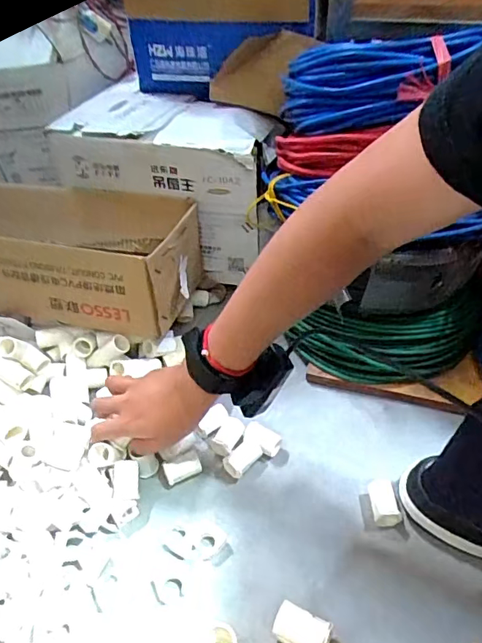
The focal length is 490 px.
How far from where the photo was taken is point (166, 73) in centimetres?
73.9

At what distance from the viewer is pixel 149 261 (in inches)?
21.08

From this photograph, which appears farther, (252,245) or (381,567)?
(252,245)

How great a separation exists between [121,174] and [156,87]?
0.198 meters

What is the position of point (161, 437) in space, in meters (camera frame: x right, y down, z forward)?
(-0.078, 0.114, 0.483)

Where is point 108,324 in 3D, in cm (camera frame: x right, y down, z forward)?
(-16.1, 0.4, 59.7)

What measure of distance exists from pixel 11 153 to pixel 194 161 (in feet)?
1.503

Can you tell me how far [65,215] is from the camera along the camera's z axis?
0.720 metres

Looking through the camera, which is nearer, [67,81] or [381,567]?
[381,567]

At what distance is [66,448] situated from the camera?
0.511m

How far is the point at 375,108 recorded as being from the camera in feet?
1.509

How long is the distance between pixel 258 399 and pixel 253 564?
0.154m

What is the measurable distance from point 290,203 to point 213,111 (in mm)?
249

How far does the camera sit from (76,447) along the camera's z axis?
515 millimetres

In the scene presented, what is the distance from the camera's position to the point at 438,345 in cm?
56.4

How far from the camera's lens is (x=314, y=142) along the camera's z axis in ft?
1.679

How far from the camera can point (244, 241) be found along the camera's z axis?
0.681 metres

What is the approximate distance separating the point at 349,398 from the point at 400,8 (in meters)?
0.526

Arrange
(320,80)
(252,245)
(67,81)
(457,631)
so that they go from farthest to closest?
1. (67,81)
2. (252,245)
3. (320,80)
4. (457,631)

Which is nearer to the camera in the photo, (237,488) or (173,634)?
(173,634)

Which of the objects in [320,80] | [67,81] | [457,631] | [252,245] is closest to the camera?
[457,631]

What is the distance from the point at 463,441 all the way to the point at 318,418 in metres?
0.242

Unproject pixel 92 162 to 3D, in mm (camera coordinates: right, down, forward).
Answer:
(-202, -217, 665)
